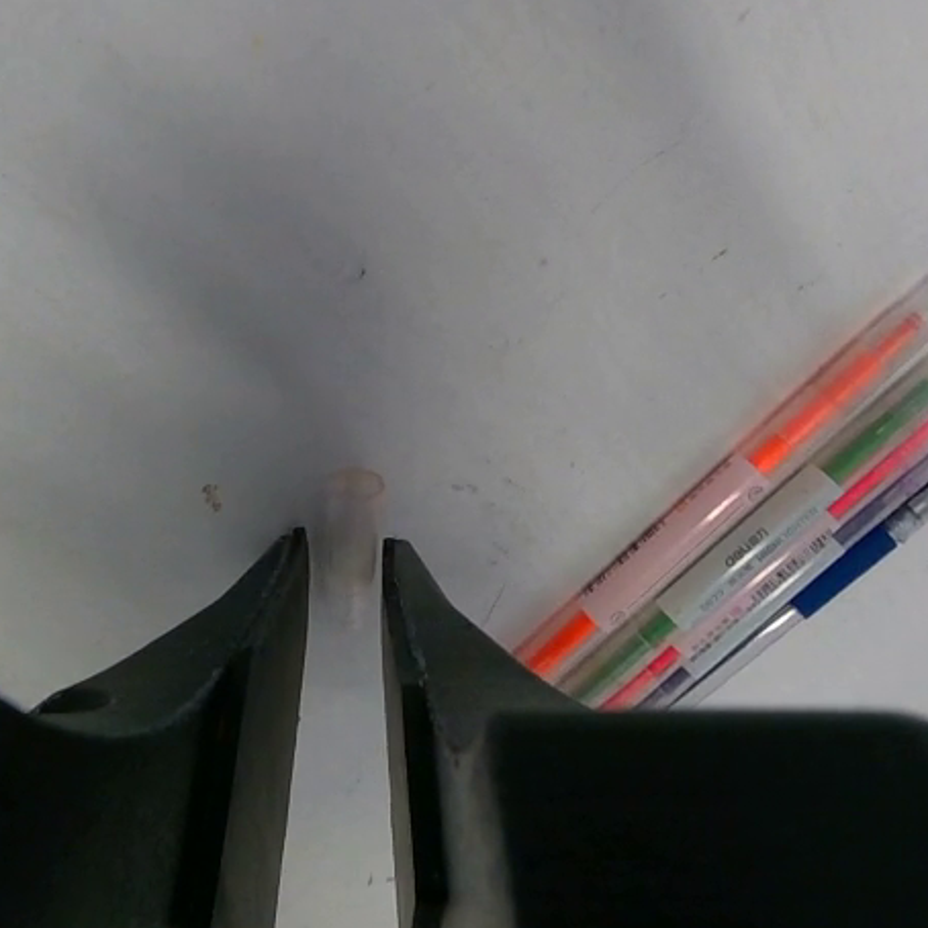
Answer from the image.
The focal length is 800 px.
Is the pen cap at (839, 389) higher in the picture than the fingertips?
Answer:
Yes.
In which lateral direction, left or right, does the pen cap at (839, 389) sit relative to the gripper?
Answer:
Right.
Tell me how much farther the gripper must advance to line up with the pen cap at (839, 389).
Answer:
4.0 centimeters.
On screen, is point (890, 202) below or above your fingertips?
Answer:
Above.
